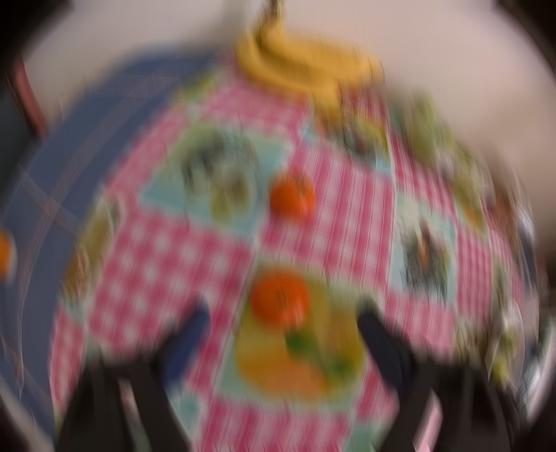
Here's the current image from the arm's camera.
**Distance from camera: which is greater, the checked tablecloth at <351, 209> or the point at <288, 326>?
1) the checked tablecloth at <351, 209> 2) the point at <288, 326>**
1

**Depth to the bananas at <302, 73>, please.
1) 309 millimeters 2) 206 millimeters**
2

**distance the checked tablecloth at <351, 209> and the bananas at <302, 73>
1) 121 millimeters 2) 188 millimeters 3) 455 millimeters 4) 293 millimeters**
2

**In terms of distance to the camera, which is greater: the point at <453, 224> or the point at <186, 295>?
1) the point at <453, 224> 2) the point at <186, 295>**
1

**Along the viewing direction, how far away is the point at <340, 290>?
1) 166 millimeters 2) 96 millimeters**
1

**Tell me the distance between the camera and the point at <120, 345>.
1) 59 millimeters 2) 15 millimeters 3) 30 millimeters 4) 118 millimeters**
4

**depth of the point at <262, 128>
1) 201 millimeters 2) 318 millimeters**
1

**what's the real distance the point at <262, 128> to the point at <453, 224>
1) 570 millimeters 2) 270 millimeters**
2

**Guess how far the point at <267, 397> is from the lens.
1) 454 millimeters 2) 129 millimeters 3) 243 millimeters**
2

